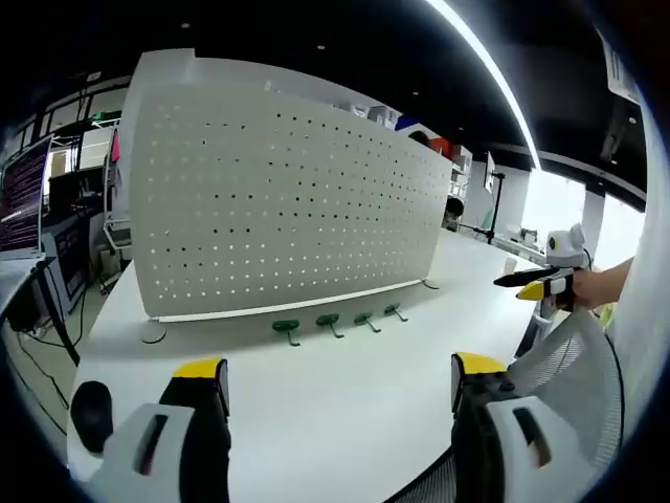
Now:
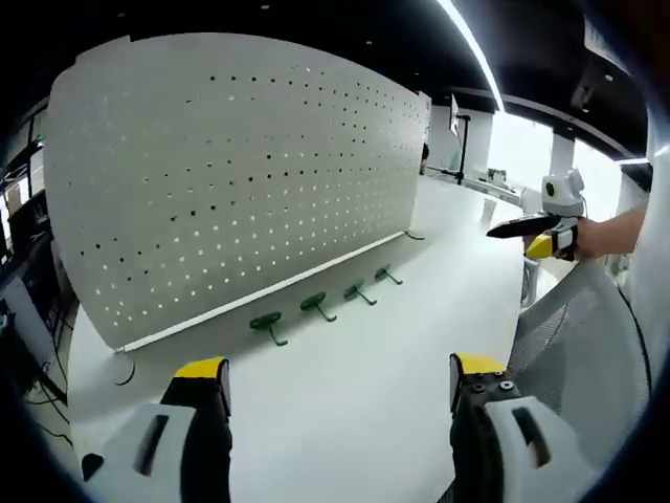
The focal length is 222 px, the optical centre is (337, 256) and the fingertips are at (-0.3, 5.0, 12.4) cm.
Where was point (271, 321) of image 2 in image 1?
[290, 327]
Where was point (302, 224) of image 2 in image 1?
[330, 258]
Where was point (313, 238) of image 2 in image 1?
[337, 271]
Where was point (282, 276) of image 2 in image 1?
[306, 297]
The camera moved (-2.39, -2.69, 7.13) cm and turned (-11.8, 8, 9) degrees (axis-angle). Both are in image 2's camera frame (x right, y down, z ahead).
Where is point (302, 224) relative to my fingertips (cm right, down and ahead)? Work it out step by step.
Match in image 1: (330, 258)
Lens distortion: small
With the camera's turn undone = (330, 258) rotated by (11.8, -8, -9) degrees = (295, 215)
Shift in y = 215 - 224 = -9 px, too small to triangulate
Depth by eye: about 33.7 cm
Right of the camera: about -5.5 cm
Down from the camera: about -4.9 cm
Offset = (right, down, depth) - fingertips = (-5.5, -4.9, 33.7) - (-0.3, 5.0, 12.4) = (-5.2, -9.9, 21.3) cm
Is that point where the fingertips would close? no
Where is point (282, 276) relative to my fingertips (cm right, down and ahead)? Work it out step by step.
Match in image 1: (306, 297)
Lens distortion: too large to triangulate
Depth by eye: about 34.9 cm
Right of the camera: about -9.0 cm
Down from the camera: about 3.2 cm
Offset = (right, down, depth) - fingertips = (-9.0, 3.2, 34.9) - (-0.3, 5.0, 12.4) = (-8.7, -1.8, 22.5) cm
Is that point where the fingertips would close? no
